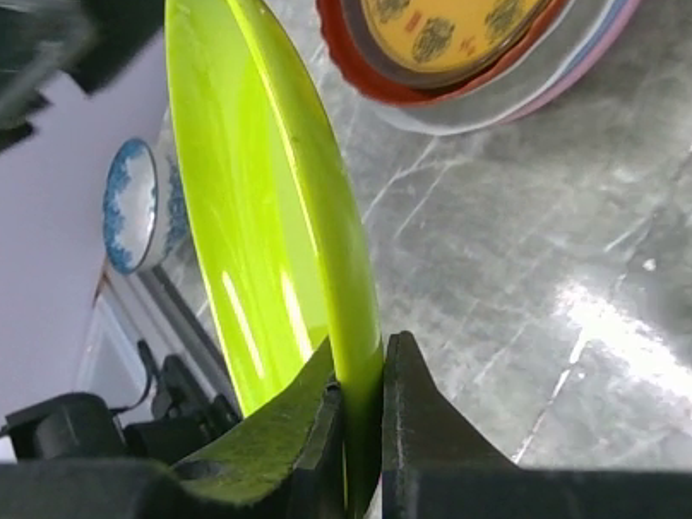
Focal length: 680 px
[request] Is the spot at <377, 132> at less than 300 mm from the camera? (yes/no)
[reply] No
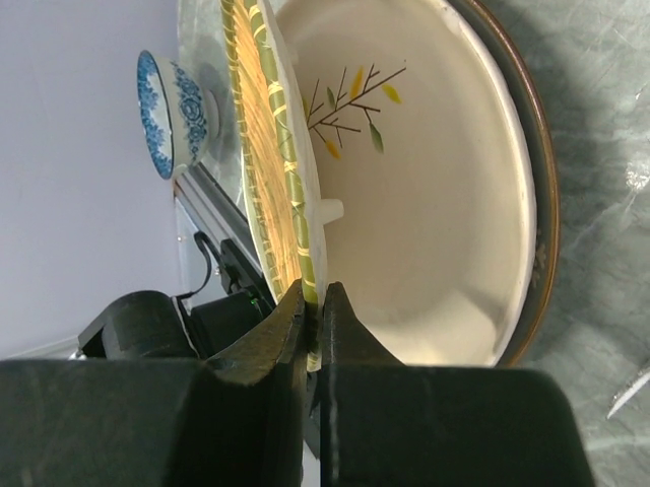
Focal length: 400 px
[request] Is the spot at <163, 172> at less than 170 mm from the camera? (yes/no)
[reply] No
